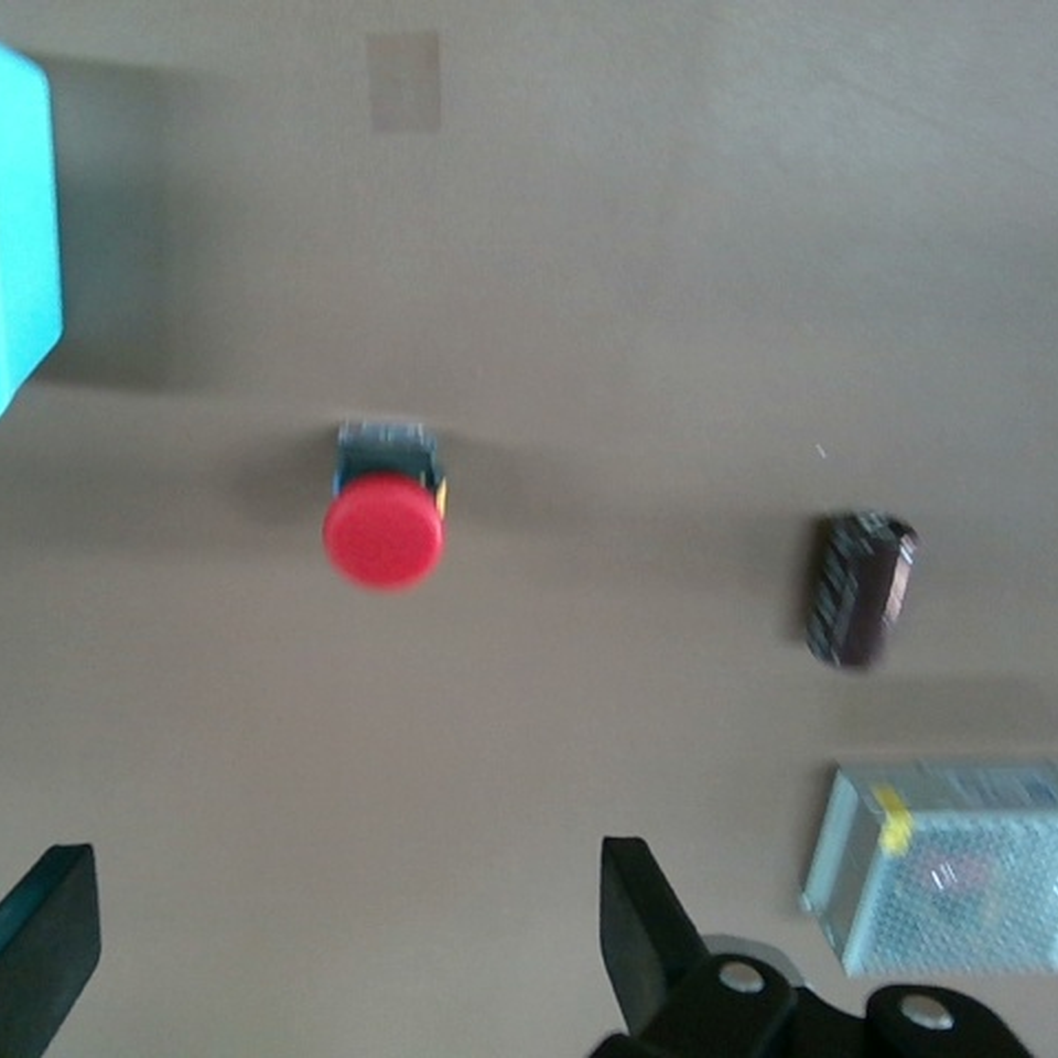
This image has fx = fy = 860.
Input: What's the minimum gripper opening that fits around the red button at 384,530? No need to be exact. Don't use digits.
Output: four centimetres
Input: What's the camera's distance to the red button at 384,530? No need to be exact. Don't use digits.
Output: twenty-eight centimetres
